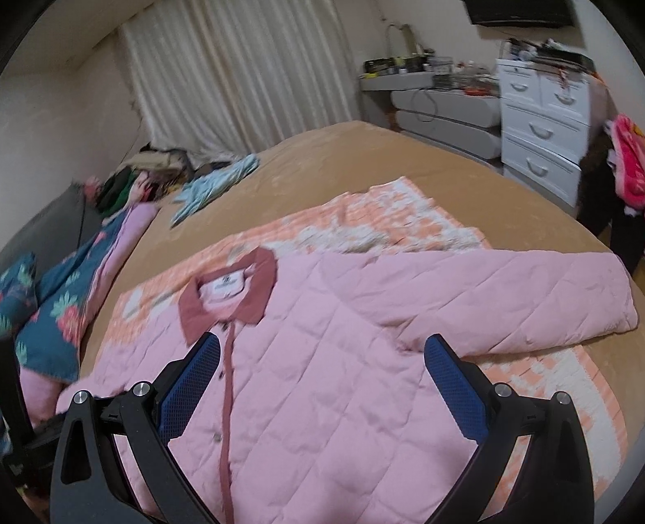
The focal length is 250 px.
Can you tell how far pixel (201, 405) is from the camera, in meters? 0.285 meters
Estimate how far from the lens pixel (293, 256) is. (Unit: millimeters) 476 millimeters
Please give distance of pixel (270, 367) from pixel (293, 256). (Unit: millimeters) 224 millimeters
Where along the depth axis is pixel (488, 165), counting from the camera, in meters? 1.169 meters
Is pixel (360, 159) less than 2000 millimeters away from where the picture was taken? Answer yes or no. yes
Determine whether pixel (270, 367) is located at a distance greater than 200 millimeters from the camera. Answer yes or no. yes
